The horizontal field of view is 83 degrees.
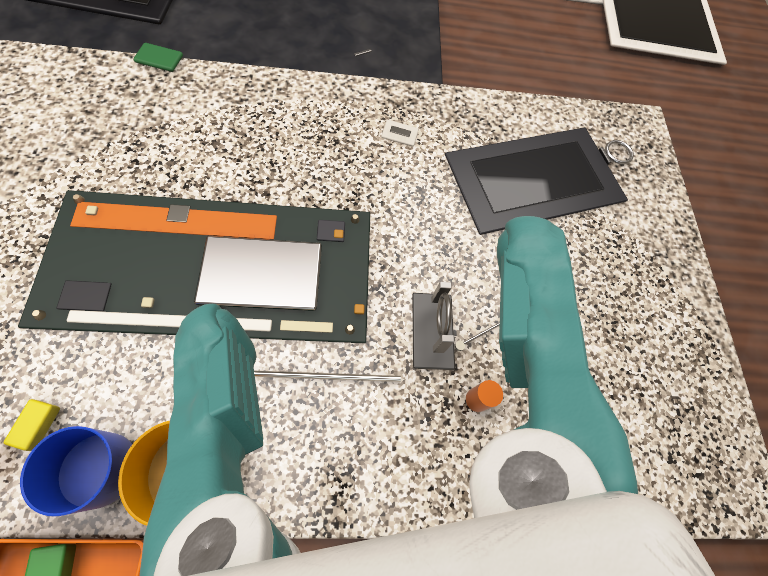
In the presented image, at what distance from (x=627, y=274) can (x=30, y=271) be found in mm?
741

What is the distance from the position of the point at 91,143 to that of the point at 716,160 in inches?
36.89

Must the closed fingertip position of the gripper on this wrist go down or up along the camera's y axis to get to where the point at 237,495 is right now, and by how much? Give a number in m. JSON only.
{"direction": "down", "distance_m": 0.034}

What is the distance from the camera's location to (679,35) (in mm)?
796

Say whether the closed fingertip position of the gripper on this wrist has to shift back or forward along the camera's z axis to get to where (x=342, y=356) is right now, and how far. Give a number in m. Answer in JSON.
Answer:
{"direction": "forward", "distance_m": 0.378}

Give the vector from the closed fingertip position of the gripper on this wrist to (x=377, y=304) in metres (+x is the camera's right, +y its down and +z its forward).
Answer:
(-0.003, 0.019, 0.407)

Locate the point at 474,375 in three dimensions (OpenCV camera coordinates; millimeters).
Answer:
(106, 103, 509)

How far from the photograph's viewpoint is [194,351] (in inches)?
4.29

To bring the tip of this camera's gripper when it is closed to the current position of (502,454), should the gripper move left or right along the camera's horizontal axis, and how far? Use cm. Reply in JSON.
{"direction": "right", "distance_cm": 2.2}

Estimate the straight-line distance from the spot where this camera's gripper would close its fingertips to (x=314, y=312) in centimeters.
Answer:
39.8

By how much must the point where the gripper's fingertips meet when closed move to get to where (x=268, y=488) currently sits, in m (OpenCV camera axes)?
(-0.113, 0.202, 0.317)

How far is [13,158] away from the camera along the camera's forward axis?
0.553 metres

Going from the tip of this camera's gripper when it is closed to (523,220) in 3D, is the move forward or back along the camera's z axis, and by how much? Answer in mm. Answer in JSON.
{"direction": "back", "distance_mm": 18}

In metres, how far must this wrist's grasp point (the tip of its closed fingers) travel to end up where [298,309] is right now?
0.396

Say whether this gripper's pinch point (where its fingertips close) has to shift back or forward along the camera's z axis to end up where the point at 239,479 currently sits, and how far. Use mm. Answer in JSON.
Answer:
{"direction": "back", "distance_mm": 34}

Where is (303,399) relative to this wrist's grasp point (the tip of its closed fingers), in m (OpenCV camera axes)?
(-0.084, 0.122, 0.355)

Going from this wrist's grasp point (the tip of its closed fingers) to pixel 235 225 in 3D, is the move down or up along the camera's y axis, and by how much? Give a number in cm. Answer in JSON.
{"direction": "up", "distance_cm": 7.9}

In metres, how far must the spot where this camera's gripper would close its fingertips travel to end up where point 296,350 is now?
0.393

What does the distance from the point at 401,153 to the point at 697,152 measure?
494 millimetres

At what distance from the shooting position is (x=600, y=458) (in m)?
0.063
